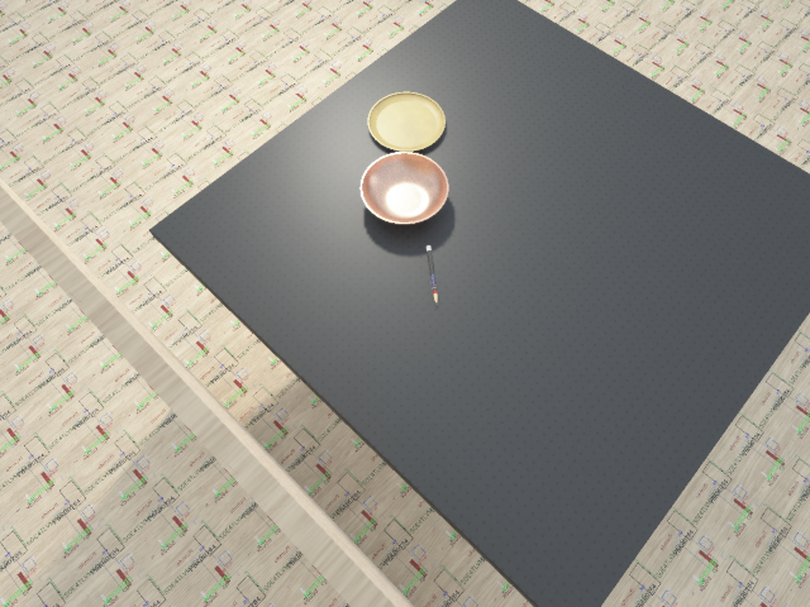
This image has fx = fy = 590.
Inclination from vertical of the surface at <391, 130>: 90 deg
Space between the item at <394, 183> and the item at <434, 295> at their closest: 4.4 centimetres
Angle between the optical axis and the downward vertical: 26 deg
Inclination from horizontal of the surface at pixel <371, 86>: 0 deg
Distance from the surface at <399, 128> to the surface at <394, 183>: 14.4 centimetres
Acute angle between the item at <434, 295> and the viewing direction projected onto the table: 6 deg
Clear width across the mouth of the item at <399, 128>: 15.5 centimetres
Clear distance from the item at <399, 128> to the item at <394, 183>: 3.7 centimetres
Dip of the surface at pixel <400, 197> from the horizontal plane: 0 deg
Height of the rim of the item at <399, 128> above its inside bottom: 0.9 centimetres
